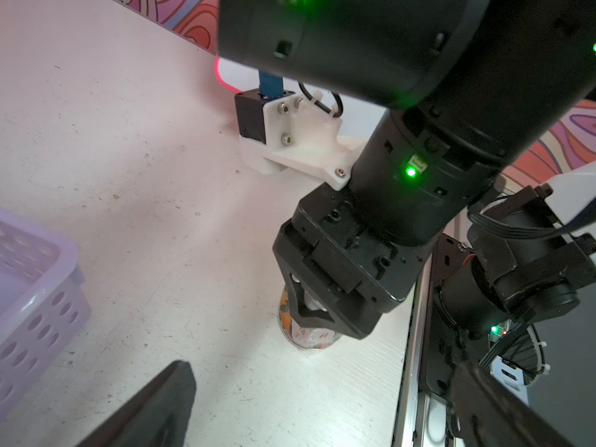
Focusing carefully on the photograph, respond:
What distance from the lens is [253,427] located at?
21.0 cm

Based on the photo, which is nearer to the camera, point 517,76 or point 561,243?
point 517,76

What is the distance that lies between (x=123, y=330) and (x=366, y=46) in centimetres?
24.7

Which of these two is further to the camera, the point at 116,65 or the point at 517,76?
the point at 116,65

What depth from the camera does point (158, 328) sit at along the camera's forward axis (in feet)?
0.769

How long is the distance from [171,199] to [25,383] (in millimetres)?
169

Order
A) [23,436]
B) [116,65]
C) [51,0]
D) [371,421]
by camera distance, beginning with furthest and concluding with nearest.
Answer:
[51,0] → [116,65] → [371,421] → [23,436]

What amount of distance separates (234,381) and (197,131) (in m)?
0.285

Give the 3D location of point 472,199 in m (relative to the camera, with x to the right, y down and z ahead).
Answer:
(0.074, -0.010, 0.114)

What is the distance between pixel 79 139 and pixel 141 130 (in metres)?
0.060

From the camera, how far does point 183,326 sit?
23.9cm

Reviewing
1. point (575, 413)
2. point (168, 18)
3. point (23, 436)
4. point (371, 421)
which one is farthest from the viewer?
point (168, 18)

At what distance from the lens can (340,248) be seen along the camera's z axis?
12.5 centimetres

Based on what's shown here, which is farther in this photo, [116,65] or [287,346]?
[116,65]

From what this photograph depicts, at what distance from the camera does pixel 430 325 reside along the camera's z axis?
28.1 cm

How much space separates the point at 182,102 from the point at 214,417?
0.363 metres

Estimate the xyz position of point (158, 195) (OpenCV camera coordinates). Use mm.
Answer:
(-142, -27, 307)

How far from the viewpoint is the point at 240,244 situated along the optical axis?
0.971 ft

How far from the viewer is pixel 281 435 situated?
211 mm

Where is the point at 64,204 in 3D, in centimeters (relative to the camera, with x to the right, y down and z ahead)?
(-21.1, -1.6, 27.7)

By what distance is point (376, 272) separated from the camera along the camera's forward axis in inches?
4.83

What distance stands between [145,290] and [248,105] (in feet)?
0.590

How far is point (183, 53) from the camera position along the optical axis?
483 mm
